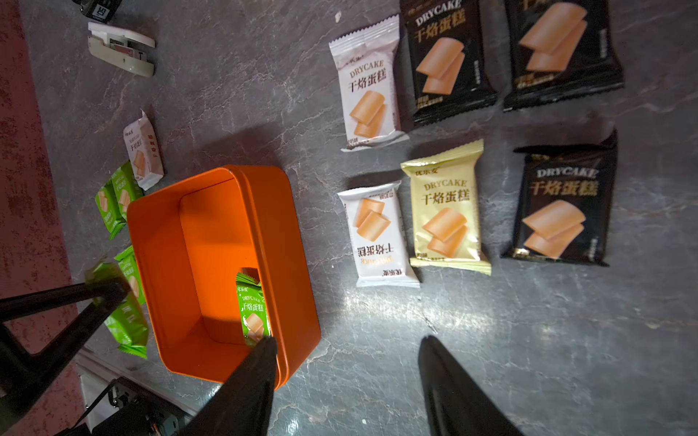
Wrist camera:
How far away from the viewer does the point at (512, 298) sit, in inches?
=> about 7.0 in
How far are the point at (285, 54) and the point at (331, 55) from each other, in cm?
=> about 5.0 cm
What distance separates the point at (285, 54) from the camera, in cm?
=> about 23.1 cm
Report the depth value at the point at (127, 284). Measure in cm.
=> about 19.9 cm
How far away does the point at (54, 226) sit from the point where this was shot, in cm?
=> about 54.3 cm
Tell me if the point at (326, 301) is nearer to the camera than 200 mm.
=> no
